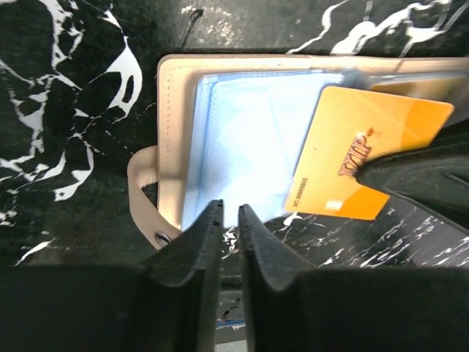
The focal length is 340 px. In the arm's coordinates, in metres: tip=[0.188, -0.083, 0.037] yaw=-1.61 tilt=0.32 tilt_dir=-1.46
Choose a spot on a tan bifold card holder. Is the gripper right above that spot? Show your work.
Tan bifold card holder: pixel (439, 79)
Where the gripper would land: (217, 180)
Gap right in the picture ≈ 0.111 m
Gap up in the picture ≈ 0.035 m
Picture right, in the arm's axes = (cos(yaw), sin(yaw)) = (cos(-1.61), sin(-1.61)) = (-0.039, -0.999)
Picture up, in the arm's axes = (-sin(yaw), cos(yaw)) = (0.999, -0.039)
Move = gap right * picture right + gap up * picture up = 0.111 * (-0.039, -0.999) + 0.035 * (0.999, -0.039) = (0.031, -0.112) m
Target = tip + move = (0.188, -0.083) + (0.031, -0.112) = (0.219, -0.195) m
Length of the move = sqrt(0.031^2 + (-0.112)^2) = 0.116 m
Lined up (within 0.02 m)? 0.116 >= 0.02, so no
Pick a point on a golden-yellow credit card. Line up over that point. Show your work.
Golden-yellow credit card: pixel (369, 124)
Where the gripper would land: (217, 180)
Gap right in the picture ≈ 0.068 m
Gap up in the picture ≈ 0.027 m
Picture right, in the arm's axes = (cos(yaw), sin(yaw)) = (cos(-1.61), sin(-1.61)) = (-0.039, -0.999)
Picture up, in the arm's axes = (-sin(yaw), cos(yaw)) = (0.999, -0.039)
Move = gap right * picture right + gap up * picture up = 0.068 * (-0.039, -0.999) + 0.027 * (0.999, -0.039) = (0.024, -0.069) m
Target = tip + move = (0.188, -0.083) + (0.024, -0.069) = (0.212, -0.152) m
Length of the move = sqrt(0.024^2 + (-0.069)^2) = 0.073 m
Lined up already (within 0.02 m)? 0.073 >= 0.02, so no
